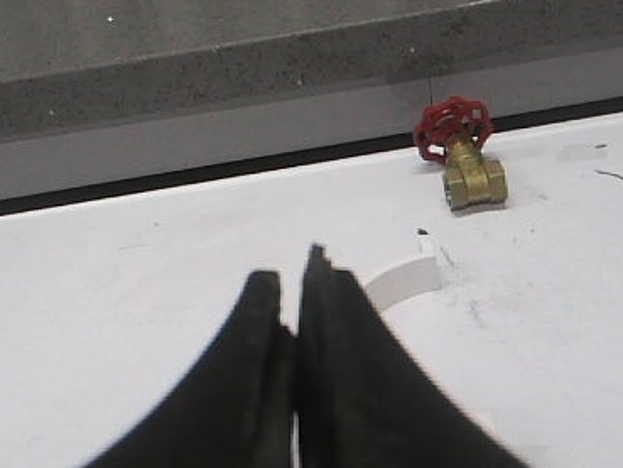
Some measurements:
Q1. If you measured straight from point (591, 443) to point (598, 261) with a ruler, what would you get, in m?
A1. approx. 0.127 m

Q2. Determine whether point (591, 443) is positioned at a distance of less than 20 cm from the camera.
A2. nope

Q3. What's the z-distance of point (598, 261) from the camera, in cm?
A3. approx. 43.8 cm

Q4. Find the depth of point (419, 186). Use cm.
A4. approx. 53.2 cm

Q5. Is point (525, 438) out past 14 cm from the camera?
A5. yep

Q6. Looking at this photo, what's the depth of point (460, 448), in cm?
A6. approx. 7.8 cm

